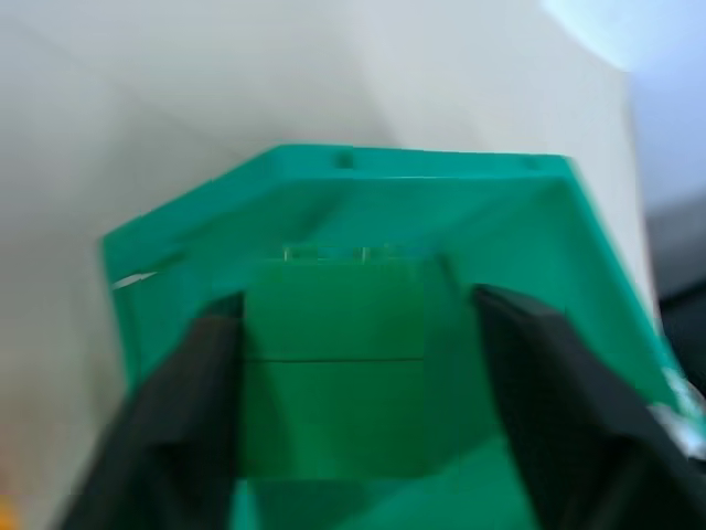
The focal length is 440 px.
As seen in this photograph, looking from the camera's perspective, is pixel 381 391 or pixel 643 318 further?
pixel 643 318

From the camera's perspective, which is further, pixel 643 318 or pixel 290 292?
pixel 643 318

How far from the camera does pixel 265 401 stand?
0.272 ft

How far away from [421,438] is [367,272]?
0.114ft

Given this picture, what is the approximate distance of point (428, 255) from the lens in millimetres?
227

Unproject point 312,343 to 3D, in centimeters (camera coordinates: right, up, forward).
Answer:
(-0.7, -1.6, 8.5)

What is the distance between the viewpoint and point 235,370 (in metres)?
0.076

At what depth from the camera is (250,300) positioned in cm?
8.5

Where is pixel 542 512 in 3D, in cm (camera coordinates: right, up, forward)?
(3.3, -4.1, 7.2)

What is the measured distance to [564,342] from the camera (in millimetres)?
69

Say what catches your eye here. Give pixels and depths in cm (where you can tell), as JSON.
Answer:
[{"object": "green block", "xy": [332, 353], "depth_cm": 8.6}, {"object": "teal bin", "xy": [332, 182]}]

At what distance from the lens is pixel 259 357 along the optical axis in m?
0.084

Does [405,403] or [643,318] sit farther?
[643,318]

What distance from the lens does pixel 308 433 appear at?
0.272 feet

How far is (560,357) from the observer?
66 millimetres

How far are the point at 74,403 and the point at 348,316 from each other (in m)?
0.111
